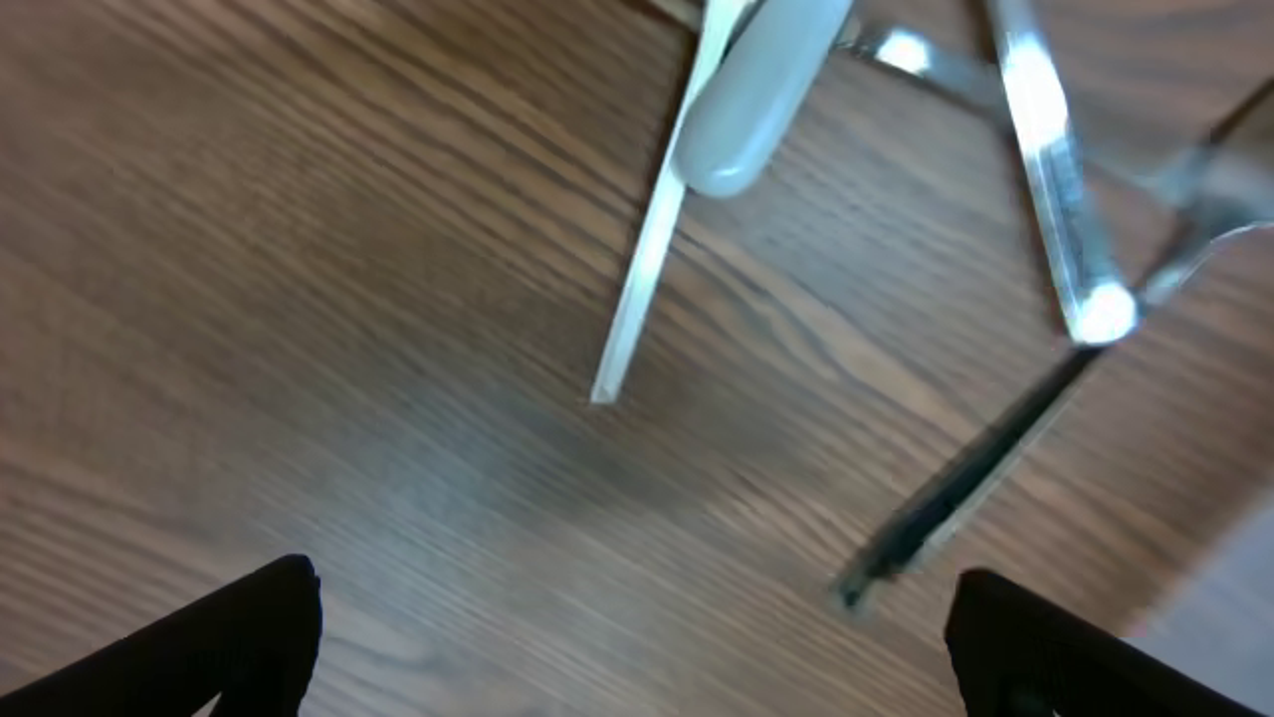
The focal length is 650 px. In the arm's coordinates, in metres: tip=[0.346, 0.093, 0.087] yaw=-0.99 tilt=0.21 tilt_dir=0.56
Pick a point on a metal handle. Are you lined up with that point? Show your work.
Metal handle: pixel (637, 299)
Spot straight below the gripper: (634, 395)
Gap right in the picture ≈ 0.001 m
Gap up in the picture ≈ 0.028 m
Picture right, in the arm's axes = (cos(yaw), sin(yaw)) = (cos(-0.99), sin(-0.99)) = (0.549, -0.836)
Picture up, in the arm's axes = (-sin(yaw), cos(yaw)) = (0.836, 0.549)
Move = gap right × picture right + gap up × picture up = 0.001 × (0.549, -0.836) + 0.028 × (0.836, 0.549) = (0.024, 0.015) m
New position = tip + move = (0.346, 0.093) + (0.024, 0.015) = (0.370, 0.108) m
Distance to move = √(0.024² + 0.015²) = 0.028 m
Lined up (within 0.02 m)? 0.028 ≥ 0.02, so no
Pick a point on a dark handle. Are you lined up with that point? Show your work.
Dark handle: pixel (956, 496)
Spot straight below the gripper: (634, 395)
Gap right in the picture ≈ 0.099 m
Gap up in the picture ≈ -0.031 m
Picture right, in the arm's axes = (cos(yaw), sin(yaw)) = (cos(-0.99), sin(-0.99)) = (0.549, -0.836)
Picture up, in the arm's axes = (-sin(yaw), cos(yaw)) = (0.836, 0.549)
Move = gap right × picture right + gap up × picture up = 0.099 × (0.549, -0.836) + (-0.031) × (0.836, 0.549) = (0.028, -0.100) m
New position = tip + move = (0.346, 0.093) + (0.028, -0.100) = (0.374, -0.007) m
Distance to move = √(0.028² + (-0.100)²) = 0.104 m
Lined up (within 0.02 m)? 0.104 ≥ 0.02, so no
